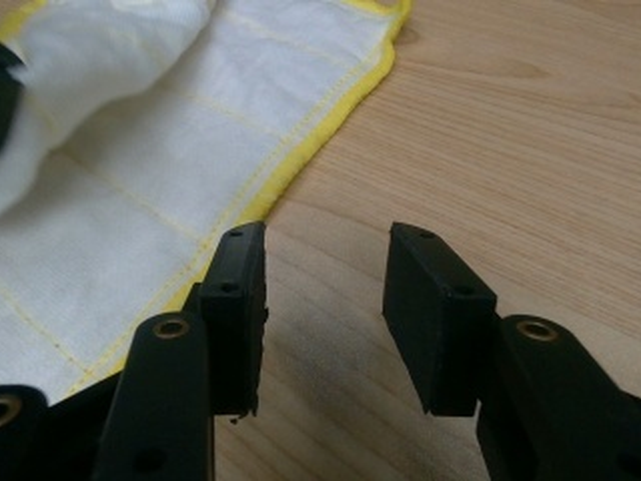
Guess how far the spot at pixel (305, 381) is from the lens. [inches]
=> 4.3
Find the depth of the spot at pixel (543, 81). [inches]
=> 6.8
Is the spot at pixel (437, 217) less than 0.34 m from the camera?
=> yep
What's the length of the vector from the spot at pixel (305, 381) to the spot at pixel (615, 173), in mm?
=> 120
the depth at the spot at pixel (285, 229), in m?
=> 0.134
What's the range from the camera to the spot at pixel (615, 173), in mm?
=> 148
